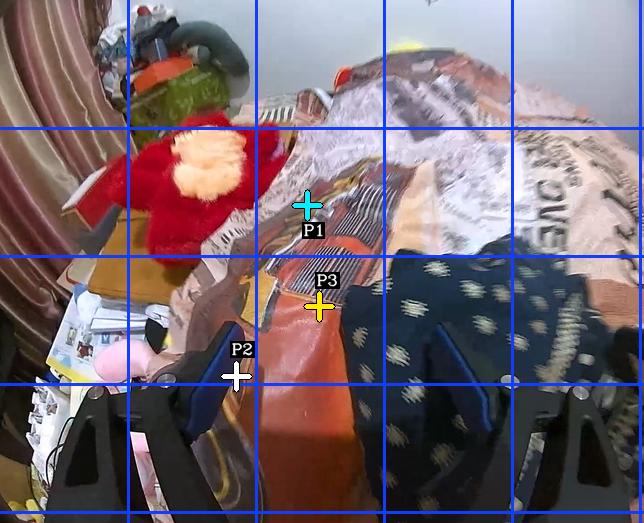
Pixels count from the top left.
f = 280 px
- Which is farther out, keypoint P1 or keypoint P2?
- Keypoint P1.
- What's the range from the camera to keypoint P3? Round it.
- 18 centimeters.
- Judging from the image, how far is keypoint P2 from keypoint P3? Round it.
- 7 centimeters.
